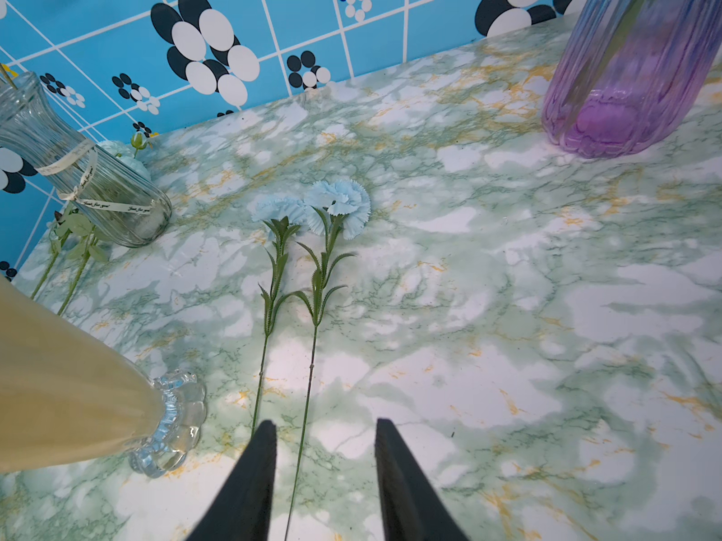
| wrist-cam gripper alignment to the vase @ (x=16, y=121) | Left by 329 mm, up by 72 mm |
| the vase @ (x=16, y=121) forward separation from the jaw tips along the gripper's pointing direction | 291 mm |
